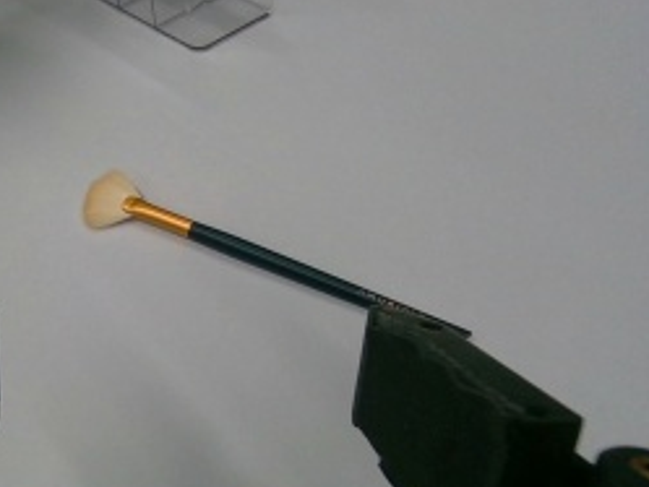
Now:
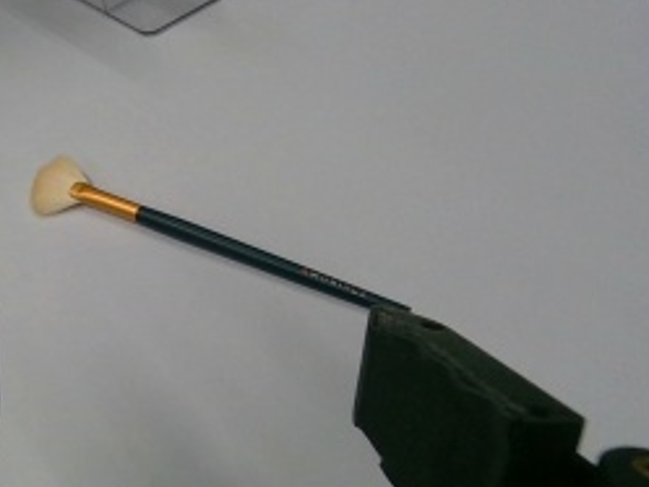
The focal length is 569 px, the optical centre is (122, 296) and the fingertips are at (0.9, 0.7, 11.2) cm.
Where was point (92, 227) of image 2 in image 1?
[143, 241]
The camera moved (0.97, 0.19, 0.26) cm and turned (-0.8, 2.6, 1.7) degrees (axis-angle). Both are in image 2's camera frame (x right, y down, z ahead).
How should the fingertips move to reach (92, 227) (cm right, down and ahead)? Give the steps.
Match in image 1: (143, 241)
Lens distortion: small
Without the rotation = (143, 241) rotated by (0.8, -2.6, -1.7) degrees = (115, 233)
Disparity in x = 115 - 92 = 23 px
Pixels from centre = 115 - 122 = -7 px
Depth = (focal length * move right - pixels from centre * move ahead) / disparity = (569 * 0.97 - (-7) * 0.26) / 23 = (551.93 - (-1.82)) / 23 = 553.75 / 23 = 24.1 cm
Right of the camera = (x - centre x) * depth / focal length = (92 - 122) * 24.1 / 569 = -1.3 cm
Down from the camera = (y - centre y) * depth / focal length = (227 - 296) * 24.1 / 569 = -2.9 cm
Offset = (right, down, depth) - fingertips = (-1.3, -2.9, 24.1) - (0.9, 0.7, 11.2) = (-2.2, -3.6, 12.9) cm
Between the fingers? no
